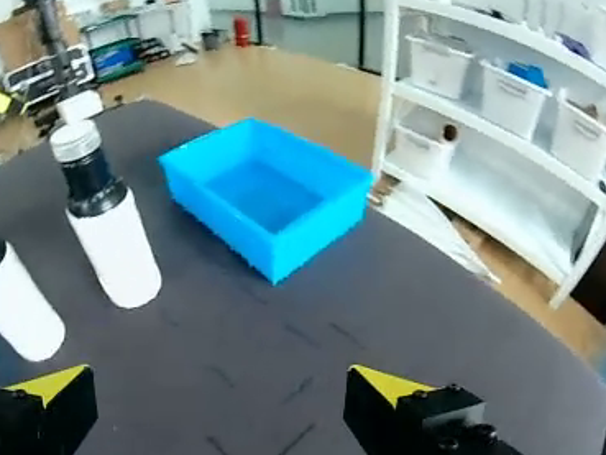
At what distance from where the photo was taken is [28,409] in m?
0.052

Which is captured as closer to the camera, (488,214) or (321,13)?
(488,214)

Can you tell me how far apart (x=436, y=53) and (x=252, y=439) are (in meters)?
1.412

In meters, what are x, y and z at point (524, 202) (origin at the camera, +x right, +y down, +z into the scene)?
(1.079, -0.135, 1.425)

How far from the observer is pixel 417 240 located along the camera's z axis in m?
0.434

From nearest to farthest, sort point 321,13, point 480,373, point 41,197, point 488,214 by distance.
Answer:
point 480,373, point 41,197, point 488,214, point 321,13

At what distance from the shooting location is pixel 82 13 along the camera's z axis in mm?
3022

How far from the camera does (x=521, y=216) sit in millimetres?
1365

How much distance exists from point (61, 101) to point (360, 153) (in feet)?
7.280

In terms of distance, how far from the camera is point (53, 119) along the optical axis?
225.5 centimetres

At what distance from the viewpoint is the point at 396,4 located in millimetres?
1152

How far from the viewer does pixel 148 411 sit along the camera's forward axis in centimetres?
25.3

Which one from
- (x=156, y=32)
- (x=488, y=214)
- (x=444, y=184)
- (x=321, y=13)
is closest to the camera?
(x=488, y=214)

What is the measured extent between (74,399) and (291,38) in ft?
15.100

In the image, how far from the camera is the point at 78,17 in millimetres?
2997

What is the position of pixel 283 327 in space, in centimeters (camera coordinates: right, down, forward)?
(-1.8, 9.9, 33.6)

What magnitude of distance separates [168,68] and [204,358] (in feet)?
13.347

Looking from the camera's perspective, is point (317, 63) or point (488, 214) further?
point (317, 63)

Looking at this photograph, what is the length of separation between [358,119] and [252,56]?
6.600 feet

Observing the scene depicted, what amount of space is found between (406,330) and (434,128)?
4.500 feet

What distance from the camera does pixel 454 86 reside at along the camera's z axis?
1.229m

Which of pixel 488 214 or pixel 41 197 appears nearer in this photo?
pixel 41 197

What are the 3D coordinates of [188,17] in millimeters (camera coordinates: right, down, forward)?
(-1451, -3007, 4056)
